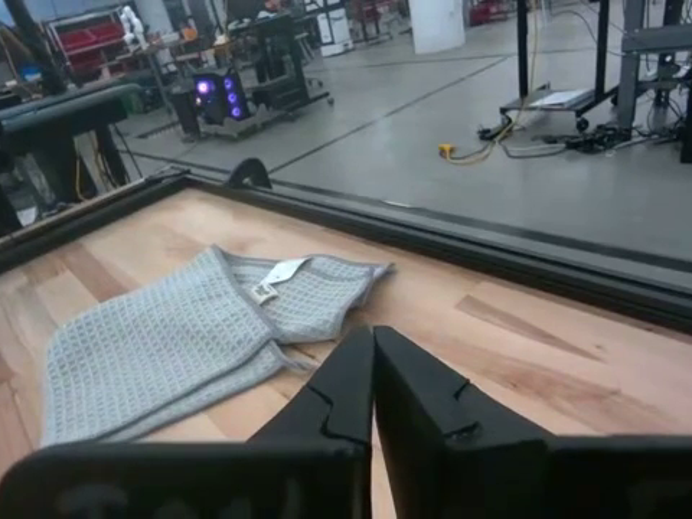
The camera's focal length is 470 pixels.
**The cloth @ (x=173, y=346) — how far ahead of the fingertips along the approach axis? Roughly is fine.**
I'd say 23 cm.

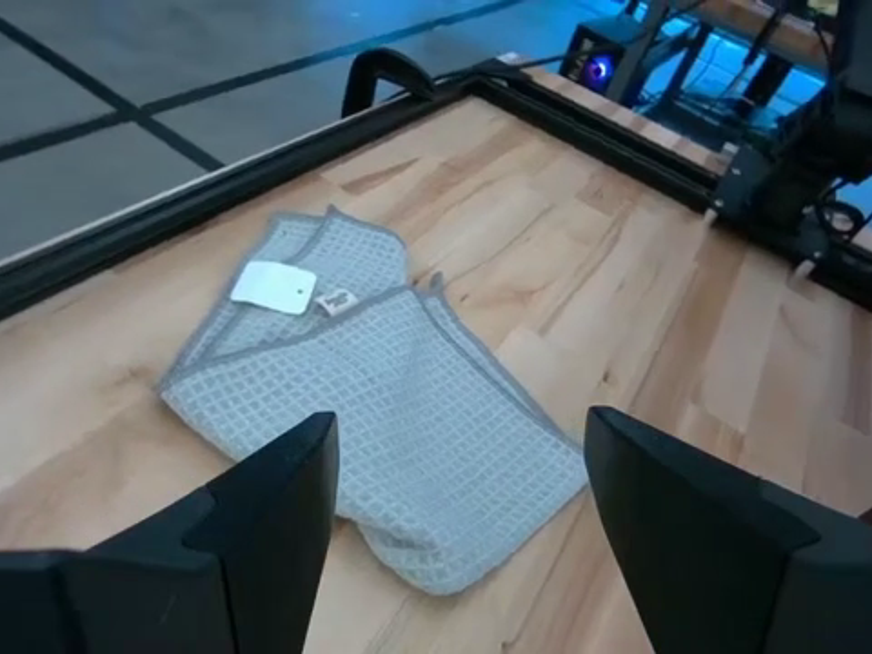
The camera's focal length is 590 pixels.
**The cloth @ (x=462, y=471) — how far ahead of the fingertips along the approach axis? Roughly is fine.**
I'd say 19 cm.

